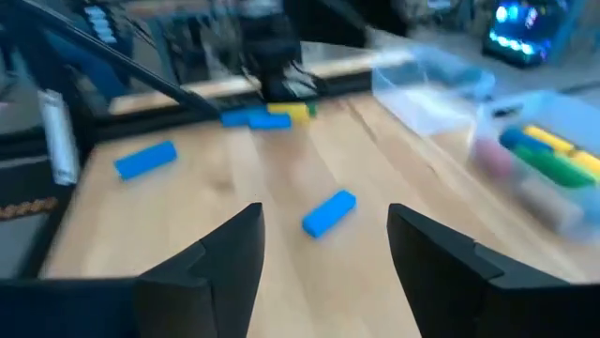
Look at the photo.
Of the spot at pixel 205,90 and the spot at pixel 578,31, which is a longer way from the camera?
Answer:
the spot at pixel 578,31
How far back from the lens is the spot at pixel 522,157?
Answer:
41 centimetres
For this image, determine the depth of the spot at pixel 258,270.
Answer:
9 centimetres
What's the camera depth reading for the spot at pixel 383,109?
Answer:
60 centimetres
From this vantage point, how far off is the spot at pixel 196,87?
Answer:
71 centimetres
what depth is the spot at pixel 303,84 at
Answer:
63 centimetres
Taking depth into account, what's the distance between the spot at pixel 522,157 and the spot at pixel 578,31?
Answer:
360 centimetres
